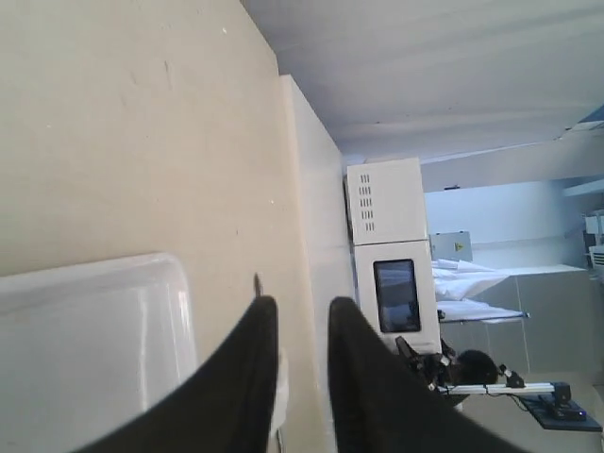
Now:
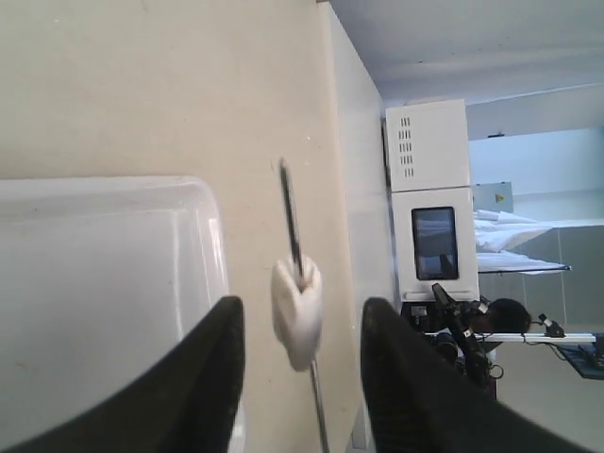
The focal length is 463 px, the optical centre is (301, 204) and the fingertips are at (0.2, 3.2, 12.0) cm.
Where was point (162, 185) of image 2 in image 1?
[137, 264]
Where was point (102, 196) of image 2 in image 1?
[84, 281]
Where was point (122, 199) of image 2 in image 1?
[101, 281]
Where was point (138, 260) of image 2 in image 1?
[112, 337]
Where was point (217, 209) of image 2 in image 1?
[186, 281]
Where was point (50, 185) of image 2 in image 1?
[41, 277]
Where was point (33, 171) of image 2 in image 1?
[26, 265]
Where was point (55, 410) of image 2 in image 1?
out of view
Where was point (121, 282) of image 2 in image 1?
[96, 359]
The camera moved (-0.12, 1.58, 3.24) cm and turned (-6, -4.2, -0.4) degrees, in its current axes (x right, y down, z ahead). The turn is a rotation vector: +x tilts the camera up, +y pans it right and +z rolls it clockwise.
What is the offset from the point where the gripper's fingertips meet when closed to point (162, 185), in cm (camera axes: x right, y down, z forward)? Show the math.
In image 1: (137, 264)
Lens distortion: small
With the camera's turn undone = (137, 264) rotated by (6, 4.2, 0.4) degrees = (175, 213)
Parallax in y = 213 - 185 = 28 px
Pixels from centre = 213 - 204 = 9 px
Depth = (focal length * move down - pixels from centre * move ahead) / parallax = (463 * 1.58 - 9 * 3.24) / 28 = (731.54 - 29.16) / 28 = 702.38 / 28 = 25.1 cm
Right of the camera = (x - centre x) * depth / focal length = (162 - 301) * 25.1 / 463 = -7.5 cm
Down from the camera = (y - centre y) * depth / focal length = (185 - 204) * 25.1 / 463 = -1.0 cm
From the fingertips = (right, down, depth) - fingertips = (-7.5, -1.0, 25.1) - (0.2, 3.2, 12.0) = (-7.7, -4.2, 13.1) cm
Would the fingertips close on that exact spot? no
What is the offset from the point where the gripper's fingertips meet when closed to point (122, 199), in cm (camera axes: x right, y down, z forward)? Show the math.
In image 1: (101, 281)
Lens distortion: small
With the camera's turn undone = (101, 281) rotated by (6, 4.2, 0.4) degrees = (142, 229)
Parallax in y = 229 - 199 = 30 px
Pixels from centre = 229 - 204 = 25 px
Depth = (focal length * move down - pixels from centre * move ahead) / parallax = (463 * 1.58 - 25 * 3.24) / 30 = (731.54 - 81) / 30 = 650.54 / 30 = 21.7 cm
Right of the camera = (x - centre x) * depth / focal length = (122 - 301) * 21.7 / 463 = -8.4 cm
Down from the camera = (y - centre y) * depth / focal length = (199 - 204) * 21.7 / 463 = -0.2 cm
From the fingertips = (right, down, depth) - fingertips = (-8.4, -0.2, 21.7) - (0.2, 3.2, 12.0) = (-8.6, -3.4, 9.7) cm
Would the fingertips close on that exact spot? no
